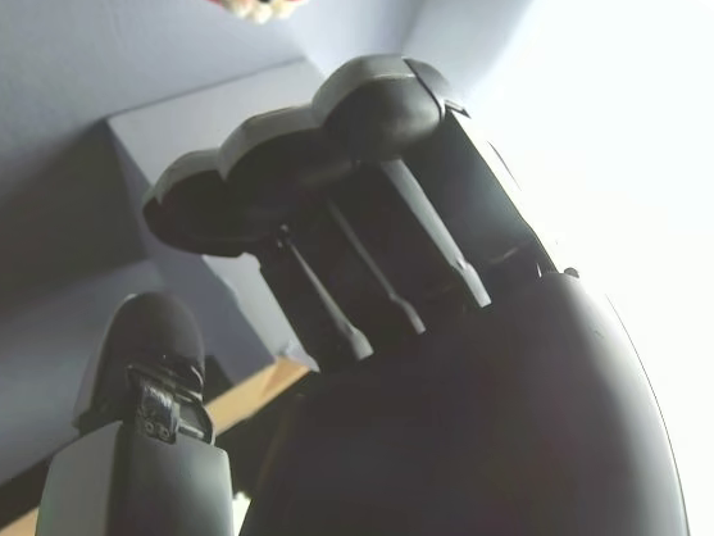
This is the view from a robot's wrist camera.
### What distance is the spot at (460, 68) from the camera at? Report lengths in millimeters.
around 339 millimeters

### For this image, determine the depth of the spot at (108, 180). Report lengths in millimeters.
around 284 millimeters

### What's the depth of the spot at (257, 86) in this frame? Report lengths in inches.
around 11 inches

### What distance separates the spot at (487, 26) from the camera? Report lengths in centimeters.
around 30 centimeters

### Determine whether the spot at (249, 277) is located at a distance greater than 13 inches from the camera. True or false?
false

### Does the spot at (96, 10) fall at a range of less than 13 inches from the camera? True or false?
true

